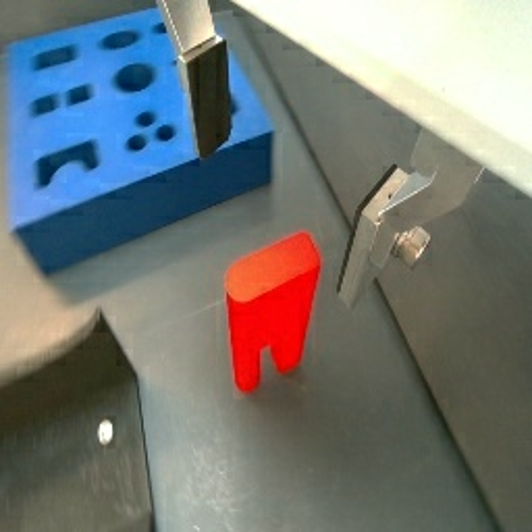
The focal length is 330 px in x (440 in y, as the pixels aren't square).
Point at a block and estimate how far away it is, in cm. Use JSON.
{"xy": [102, 156], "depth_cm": 28.5}
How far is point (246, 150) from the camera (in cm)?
30.5
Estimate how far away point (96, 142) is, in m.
0.29
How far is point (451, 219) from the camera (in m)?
0.24
